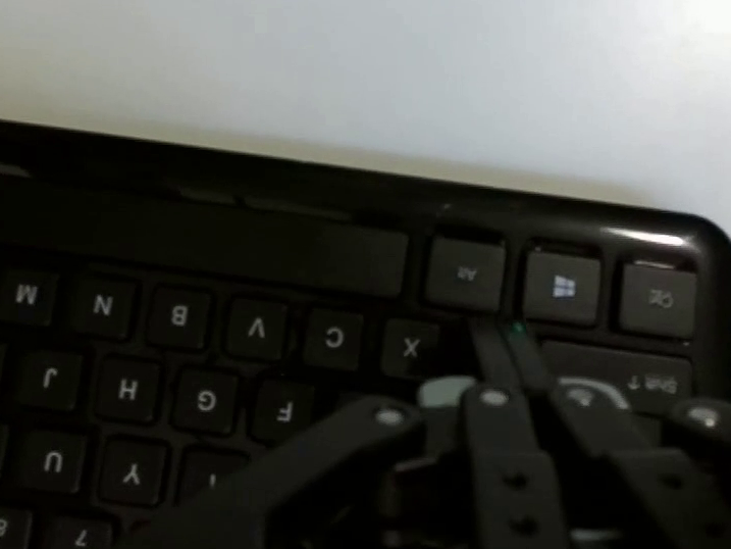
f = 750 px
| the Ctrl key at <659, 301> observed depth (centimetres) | 18.3 |
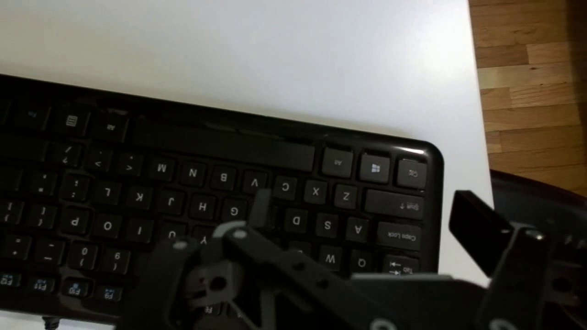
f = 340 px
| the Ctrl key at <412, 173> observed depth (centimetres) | 21.0 |
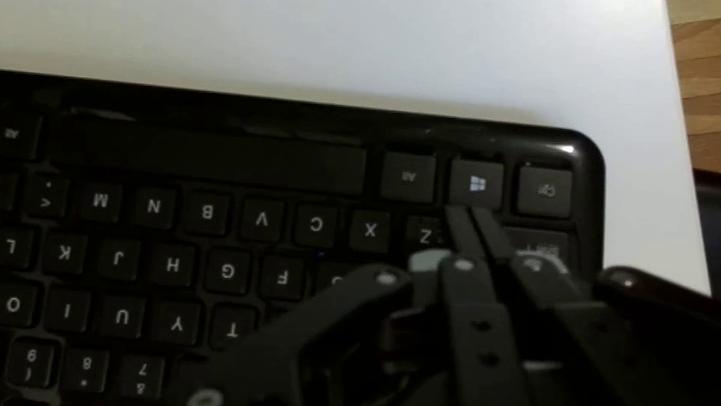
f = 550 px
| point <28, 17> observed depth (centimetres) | 21.3 |
